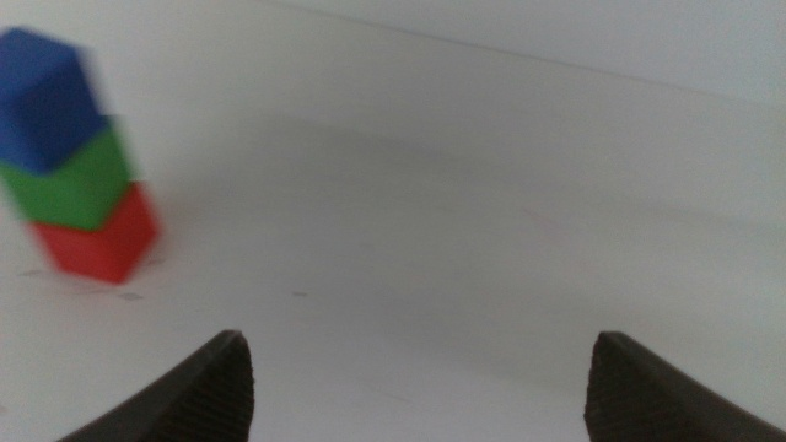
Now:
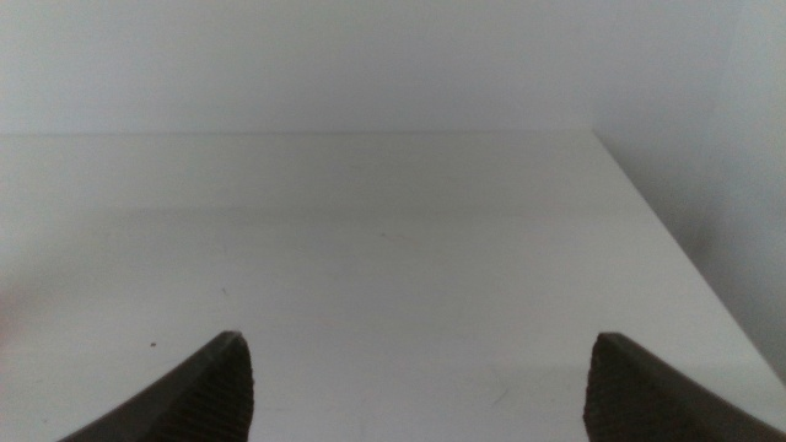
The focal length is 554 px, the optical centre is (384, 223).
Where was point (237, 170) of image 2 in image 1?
[397, 85]
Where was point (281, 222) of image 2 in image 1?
[436, 170]
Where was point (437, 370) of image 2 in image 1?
[573, 402]
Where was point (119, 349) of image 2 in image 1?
[280, 292]
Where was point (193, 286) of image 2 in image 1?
[347, 233]
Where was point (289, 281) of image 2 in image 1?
[438, 251]
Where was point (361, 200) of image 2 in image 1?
[522, 158]
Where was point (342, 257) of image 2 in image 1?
[493, 232]
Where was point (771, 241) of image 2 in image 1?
out of view
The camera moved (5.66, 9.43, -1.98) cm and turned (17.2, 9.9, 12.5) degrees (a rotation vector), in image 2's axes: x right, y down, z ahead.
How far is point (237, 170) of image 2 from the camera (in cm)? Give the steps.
In image 1: (397, 85)
Lens distortion: small
With the camera's turn undone = (397, 85) rotated by (-17.2, -9.9, -12.5) degrees = (290, 263)
Shift in y = 263 - 170 = 93 px
Pixels from centre = 263 - 223 = 40 px
Depth = (focal length · move down - pixels from centre · move ahead) / shift = (554 · 9.43 - 40 · (-1.98)) / 93 = (5224.22 - (-79.2)) / 93 = 5303.42 / 93 = 57.0 cm
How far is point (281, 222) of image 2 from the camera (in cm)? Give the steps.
In image 1: (436, 170)
Lens distortion: small
With the camera's turn undone = (436, 170) rotated by (-17.2, -9.9, -12.5) degrees = (346, 338)
Shift in y = 338 - 222 = 116 px
Pixels from centre = 338 - 223 = 115 px
Depth = (focal length · move down - pixels from centre · move ahead) / shift = (554 · 9.43 - 115 · (-1.98)) / 116 = (5224.22 - (-227.7)) / 116 = 5451.92 / 116 = 47.0 cm
